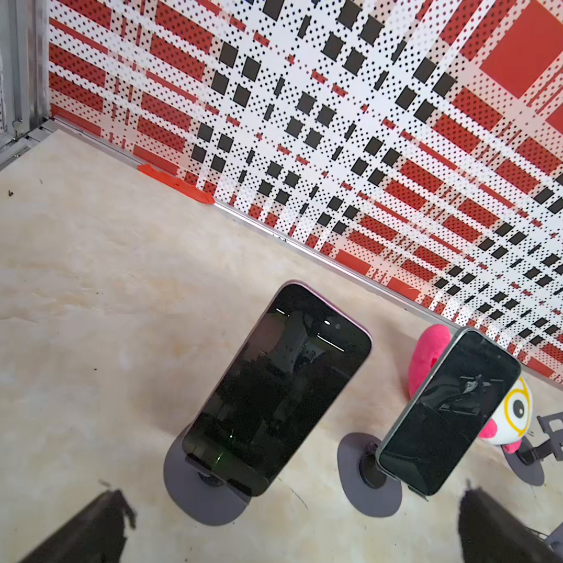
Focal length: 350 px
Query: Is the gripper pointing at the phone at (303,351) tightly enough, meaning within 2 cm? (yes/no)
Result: No.
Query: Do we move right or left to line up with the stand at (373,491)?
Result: right
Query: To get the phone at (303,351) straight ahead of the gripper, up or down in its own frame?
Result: down
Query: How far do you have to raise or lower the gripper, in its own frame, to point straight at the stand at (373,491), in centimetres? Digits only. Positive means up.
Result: -24.4
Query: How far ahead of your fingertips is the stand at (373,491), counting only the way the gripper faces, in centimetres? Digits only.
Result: 19.5
